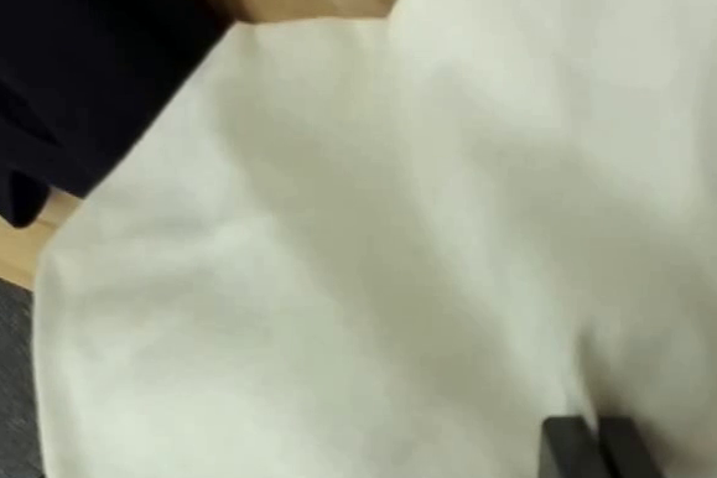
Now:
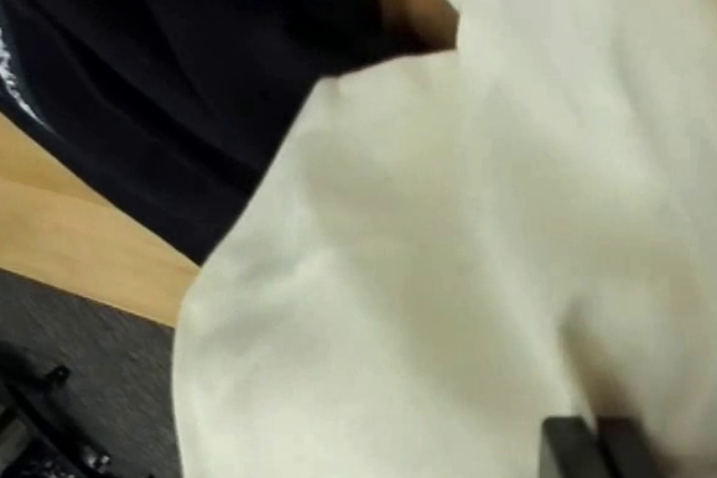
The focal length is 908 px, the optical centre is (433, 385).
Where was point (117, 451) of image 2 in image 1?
out of view
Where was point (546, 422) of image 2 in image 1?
moved
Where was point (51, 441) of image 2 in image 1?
out of view
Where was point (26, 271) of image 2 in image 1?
out of view
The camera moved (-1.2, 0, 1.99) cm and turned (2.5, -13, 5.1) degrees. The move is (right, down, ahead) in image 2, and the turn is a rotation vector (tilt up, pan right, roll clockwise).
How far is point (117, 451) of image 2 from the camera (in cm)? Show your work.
Match in image 1: out of view, so can't triangulate
Depth: about 484.5 cm
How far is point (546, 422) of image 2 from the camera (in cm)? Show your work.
Match in image 1: it moved, so can't triangulate
Depth: about 16.4 cm
